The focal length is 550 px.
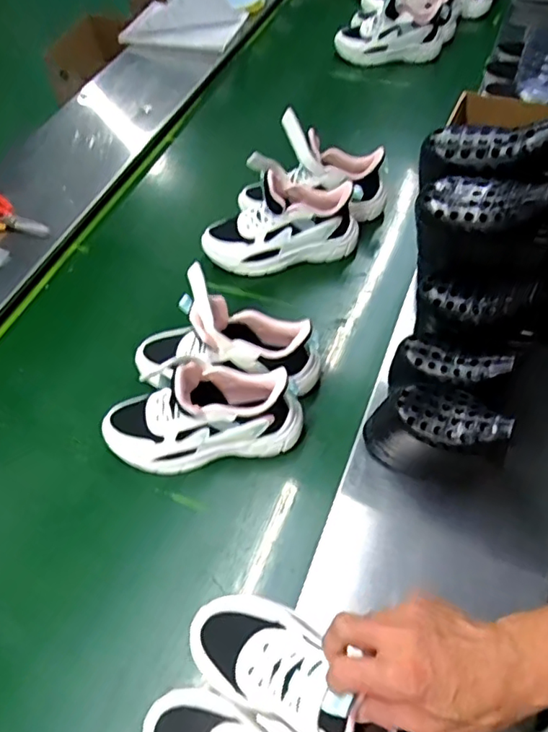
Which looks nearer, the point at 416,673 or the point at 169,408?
the point at 416,673

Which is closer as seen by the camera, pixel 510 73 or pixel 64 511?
pixel 64 511

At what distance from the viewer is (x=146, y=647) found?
565 millimetres

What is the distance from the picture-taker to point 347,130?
3.878ft

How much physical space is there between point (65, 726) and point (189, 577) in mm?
176

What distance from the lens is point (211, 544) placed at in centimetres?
63.5

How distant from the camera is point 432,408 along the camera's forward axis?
54.6 centimetres

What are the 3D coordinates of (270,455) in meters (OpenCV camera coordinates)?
(-0.005, 0.111, 0.685)

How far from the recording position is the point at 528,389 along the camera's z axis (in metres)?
0.713

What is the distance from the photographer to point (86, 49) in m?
1.807

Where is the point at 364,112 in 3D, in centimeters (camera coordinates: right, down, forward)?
(18.7, -52.3, 113.7)

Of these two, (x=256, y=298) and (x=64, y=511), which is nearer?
(x=64, y=511)

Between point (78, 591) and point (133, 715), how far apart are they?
0.133m

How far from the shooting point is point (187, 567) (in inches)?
24.26

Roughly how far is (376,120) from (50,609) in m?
1.042

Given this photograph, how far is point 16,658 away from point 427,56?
1.268 m

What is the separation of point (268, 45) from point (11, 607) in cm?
131.8

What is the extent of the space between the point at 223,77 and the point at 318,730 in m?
1.212

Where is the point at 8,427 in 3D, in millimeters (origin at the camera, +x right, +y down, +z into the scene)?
(-351, 81, 728)

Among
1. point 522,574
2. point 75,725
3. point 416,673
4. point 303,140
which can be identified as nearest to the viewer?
point 416,673

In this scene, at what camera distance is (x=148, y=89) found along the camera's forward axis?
4.146ft

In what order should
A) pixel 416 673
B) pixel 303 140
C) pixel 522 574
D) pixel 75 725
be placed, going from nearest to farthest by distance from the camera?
1. pixel 416 673
2. pixel 75 725
3. pixel 522 574
4. pixel 303 140

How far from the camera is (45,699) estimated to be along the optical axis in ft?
1.792
